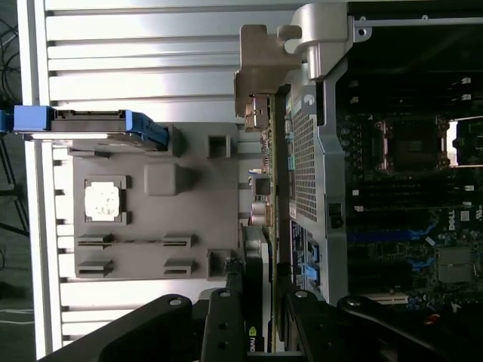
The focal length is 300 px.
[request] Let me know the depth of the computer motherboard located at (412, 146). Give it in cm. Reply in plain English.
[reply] The depth of the computer motherboard located at (412, 146) is 38.4 cm.
